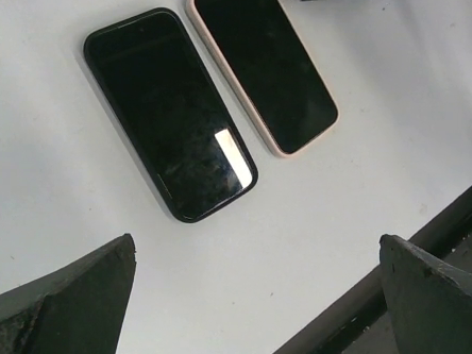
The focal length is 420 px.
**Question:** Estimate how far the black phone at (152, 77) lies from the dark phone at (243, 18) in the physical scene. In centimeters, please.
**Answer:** Roughly 9.1 centimeters.

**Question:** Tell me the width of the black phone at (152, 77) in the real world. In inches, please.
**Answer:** That'd be about 3.0 inches.

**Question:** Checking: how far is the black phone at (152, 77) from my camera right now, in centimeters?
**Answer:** I'd say 29.9 centimeters.

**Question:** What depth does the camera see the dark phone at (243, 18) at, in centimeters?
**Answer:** About 33.0 centimeters.

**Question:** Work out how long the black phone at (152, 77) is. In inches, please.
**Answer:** Roughly 5.9 inches.

